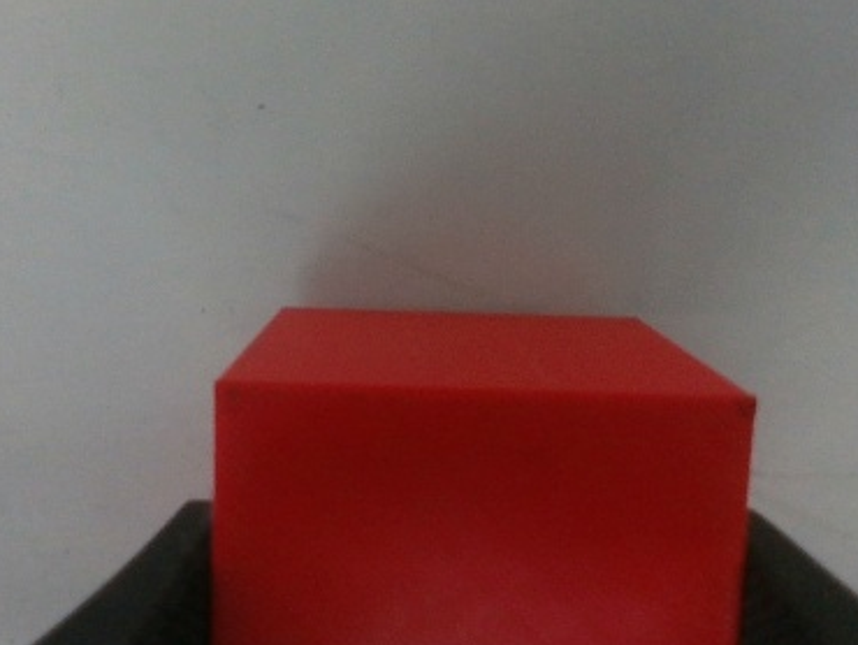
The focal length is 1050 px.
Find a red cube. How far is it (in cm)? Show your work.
Location: (483, 488)
Edges: (214, 514), (745, 522)
Span in the image = √((745 - 214)² + (522 - 514)²) = 531 px
Physical span ≈ 5.0 cm
Depth = focal length × physical span / span in the image = 1050 × 5.0 / 531 = 9.9 cm
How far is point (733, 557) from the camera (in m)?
0.10
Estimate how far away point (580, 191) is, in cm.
14.5
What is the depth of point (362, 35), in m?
0.14
